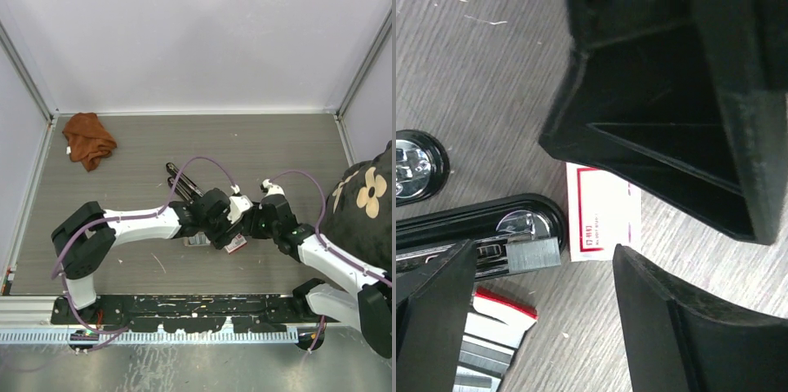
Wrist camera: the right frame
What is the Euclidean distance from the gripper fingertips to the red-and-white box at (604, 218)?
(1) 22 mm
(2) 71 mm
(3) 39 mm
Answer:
3
